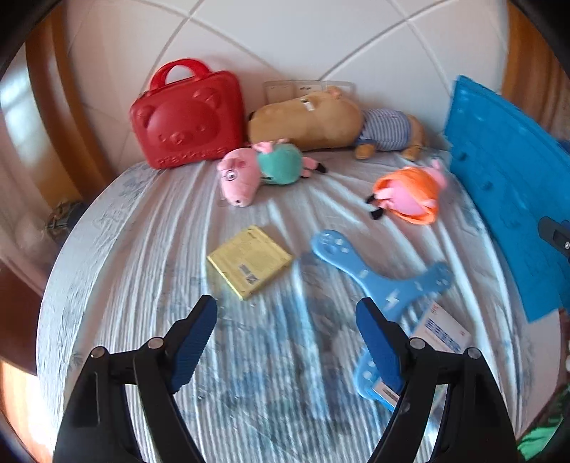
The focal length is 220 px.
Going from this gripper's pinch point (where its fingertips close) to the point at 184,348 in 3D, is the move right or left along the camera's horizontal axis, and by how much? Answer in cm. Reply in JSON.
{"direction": "left", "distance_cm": 3.9}

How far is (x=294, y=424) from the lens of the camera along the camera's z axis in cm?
19.7

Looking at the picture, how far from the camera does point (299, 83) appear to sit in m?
0.487

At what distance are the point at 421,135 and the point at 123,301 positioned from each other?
810 mm

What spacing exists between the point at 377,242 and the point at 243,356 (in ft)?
0.922

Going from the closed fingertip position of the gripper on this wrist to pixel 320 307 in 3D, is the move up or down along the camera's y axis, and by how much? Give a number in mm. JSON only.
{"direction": "down", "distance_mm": 60}

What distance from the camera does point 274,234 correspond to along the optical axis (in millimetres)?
377

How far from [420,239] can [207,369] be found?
414mm

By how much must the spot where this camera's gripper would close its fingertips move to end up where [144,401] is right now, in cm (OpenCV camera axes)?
(-4.1, 1.4, -8.9)

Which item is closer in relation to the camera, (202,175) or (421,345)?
(421,345)

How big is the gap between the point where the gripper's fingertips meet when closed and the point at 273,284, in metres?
0.193

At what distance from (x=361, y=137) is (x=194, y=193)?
1.392 ft

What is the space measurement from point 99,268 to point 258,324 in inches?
14.83

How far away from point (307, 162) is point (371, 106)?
0.334 metres

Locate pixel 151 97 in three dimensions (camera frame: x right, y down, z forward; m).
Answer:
(-0.314, -0.338, 0.364)

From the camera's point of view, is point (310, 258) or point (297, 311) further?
point (310, 258)

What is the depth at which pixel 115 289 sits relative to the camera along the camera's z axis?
0.317m

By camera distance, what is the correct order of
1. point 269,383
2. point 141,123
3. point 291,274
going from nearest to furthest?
1. point 269,383
2. point 291,274
3. point 141,123

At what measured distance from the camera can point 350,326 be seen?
0.275 meters

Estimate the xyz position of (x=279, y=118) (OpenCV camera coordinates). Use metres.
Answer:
(-0.009, -0.276, 0.443)

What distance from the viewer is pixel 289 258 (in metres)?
0.334

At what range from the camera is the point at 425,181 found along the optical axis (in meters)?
0.341

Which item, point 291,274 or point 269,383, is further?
point 291,274

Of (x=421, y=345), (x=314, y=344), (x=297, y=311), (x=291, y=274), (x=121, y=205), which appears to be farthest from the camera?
(x=121, y=205)

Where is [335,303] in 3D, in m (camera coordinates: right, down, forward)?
(0.073, 0.091, 0.296)

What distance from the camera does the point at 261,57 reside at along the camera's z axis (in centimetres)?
42.5

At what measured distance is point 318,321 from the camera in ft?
0.927
